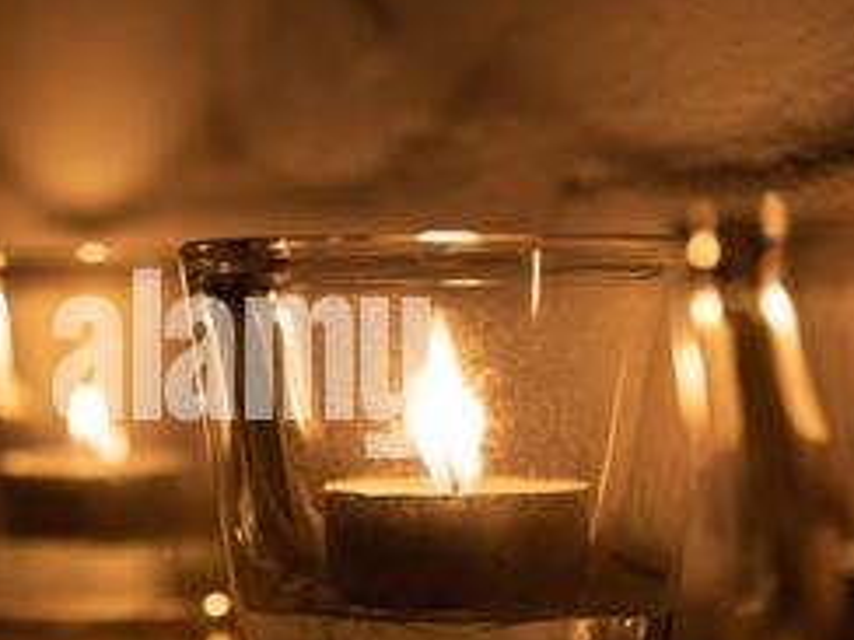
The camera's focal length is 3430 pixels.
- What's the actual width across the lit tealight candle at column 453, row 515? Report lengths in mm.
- 37 millimetres
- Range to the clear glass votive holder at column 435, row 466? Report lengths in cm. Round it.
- 49 centimetres
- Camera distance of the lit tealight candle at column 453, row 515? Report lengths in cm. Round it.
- 48 centimetres
